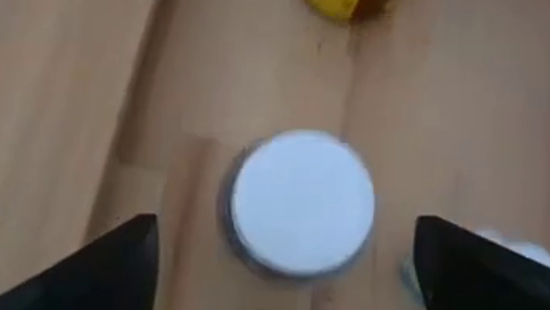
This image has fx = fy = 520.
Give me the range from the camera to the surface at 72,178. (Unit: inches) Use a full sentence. The distance between the lens and the surface at 72,178 is 9.7in.
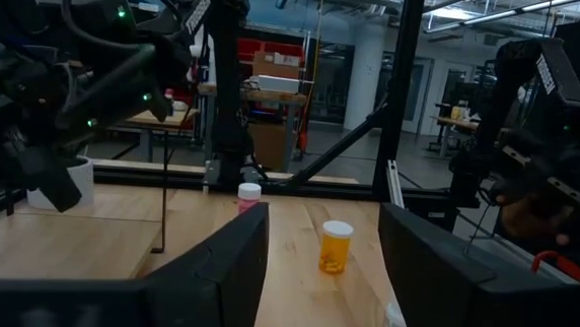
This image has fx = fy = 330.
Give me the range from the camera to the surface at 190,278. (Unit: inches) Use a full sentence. The distance between the lens and the surface at 190,278 is 2.3in.
